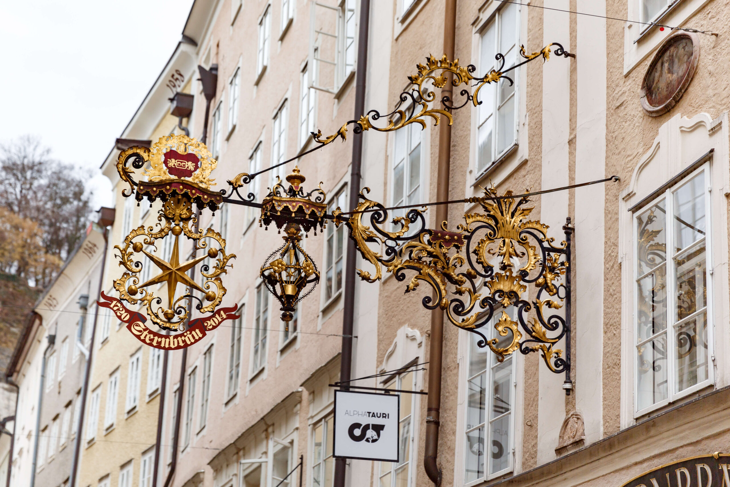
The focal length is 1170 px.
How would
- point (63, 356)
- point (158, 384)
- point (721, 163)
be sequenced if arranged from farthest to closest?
1. point (63, 356)
2. point (158, 384)
3. point (721, 163)

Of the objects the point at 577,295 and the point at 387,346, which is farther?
the point at 387,346

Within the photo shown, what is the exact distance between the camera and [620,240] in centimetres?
855

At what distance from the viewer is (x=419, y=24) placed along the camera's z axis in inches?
577

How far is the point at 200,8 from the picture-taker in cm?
2933

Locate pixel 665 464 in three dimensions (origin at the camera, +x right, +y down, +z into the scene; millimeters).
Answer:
(1847, 1359, 7199)

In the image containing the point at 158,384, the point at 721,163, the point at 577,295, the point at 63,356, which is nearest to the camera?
the point at 721,163

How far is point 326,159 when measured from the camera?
18.1 metres

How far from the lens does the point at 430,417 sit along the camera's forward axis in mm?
11383

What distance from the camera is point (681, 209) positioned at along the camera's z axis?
7840mm

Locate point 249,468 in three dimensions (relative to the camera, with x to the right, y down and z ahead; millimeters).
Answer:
(-1875, 3630, 18953)

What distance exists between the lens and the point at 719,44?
302 inches

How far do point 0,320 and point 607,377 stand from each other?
199ft

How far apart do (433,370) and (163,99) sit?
74.5 ft

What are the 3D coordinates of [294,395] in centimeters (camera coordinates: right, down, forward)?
(-103, 222, 1706)

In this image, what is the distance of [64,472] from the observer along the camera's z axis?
118 feet

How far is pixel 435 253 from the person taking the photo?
26.7 feet

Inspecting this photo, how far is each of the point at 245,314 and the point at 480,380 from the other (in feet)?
35.6

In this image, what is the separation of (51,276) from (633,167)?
59397 mm

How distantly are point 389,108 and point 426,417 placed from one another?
5031 millimetres

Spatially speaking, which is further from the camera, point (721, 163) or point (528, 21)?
point (528, 21)

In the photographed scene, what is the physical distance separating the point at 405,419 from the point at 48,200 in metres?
58.0
